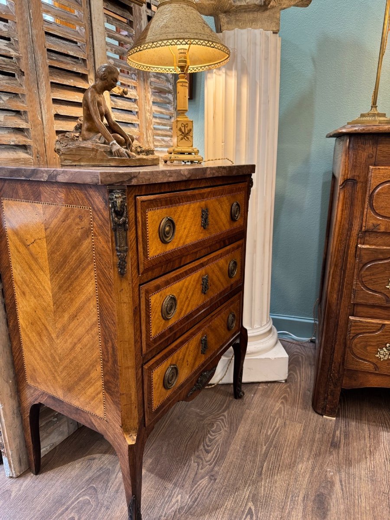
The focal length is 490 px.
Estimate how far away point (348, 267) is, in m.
1.62
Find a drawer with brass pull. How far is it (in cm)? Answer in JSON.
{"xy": [189, 354], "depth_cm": 141.2}
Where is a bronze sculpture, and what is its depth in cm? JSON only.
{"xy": [100, 134], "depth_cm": 127.0}
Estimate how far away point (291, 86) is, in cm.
207.4
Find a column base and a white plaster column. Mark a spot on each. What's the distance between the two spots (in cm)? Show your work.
Column base: at (257, 366), depth ≈ 195.5 cm
White plaster column: at (257, 145), depth ≈ 180.0 cm
Offset in the image plane ≈ 85.0 cm
Depth offset = 195.5 - 180.0 = 15.5 cm
Distance = √(offset in the image plane² + depth offset²) = √(85.0² + 15.5²) = 86.4 cm
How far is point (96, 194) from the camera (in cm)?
109.4
